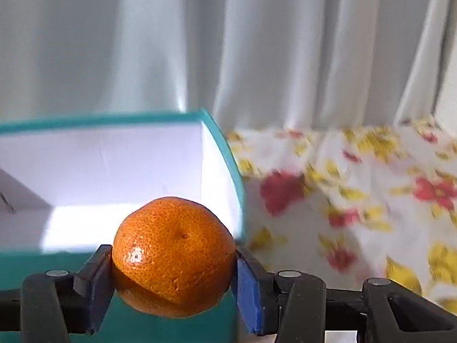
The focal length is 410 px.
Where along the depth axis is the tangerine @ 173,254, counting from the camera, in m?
It's roughly 0.124 m from the lens.
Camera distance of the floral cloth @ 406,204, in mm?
Roughly 425 mm from the viewpoint.
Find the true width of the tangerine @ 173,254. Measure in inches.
1.6 in wide.
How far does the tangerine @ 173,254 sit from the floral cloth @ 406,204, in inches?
Around 16.1 in, point to point.
